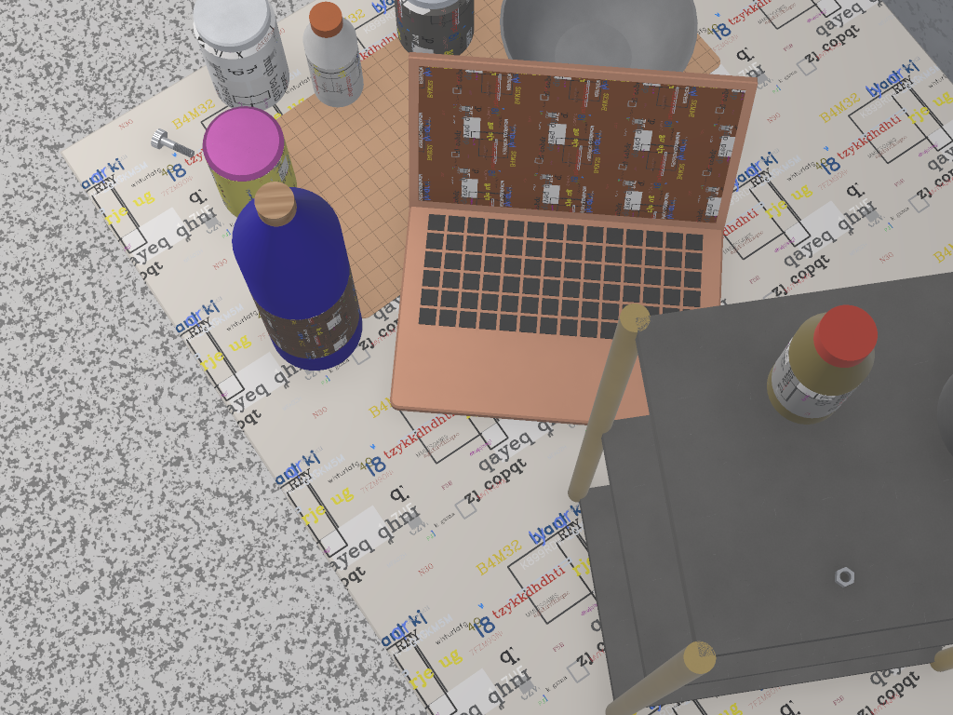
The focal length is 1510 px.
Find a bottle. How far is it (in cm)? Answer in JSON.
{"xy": [299, 276], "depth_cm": 118.6}
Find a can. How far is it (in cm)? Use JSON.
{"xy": [246, 155], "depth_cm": 136.0}
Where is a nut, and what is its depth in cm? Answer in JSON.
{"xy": [848, 573], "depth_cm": 84.1}
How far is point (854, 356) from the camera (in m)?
0.769
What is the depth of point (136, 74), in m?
2.226
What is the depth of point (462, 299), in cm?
142.3
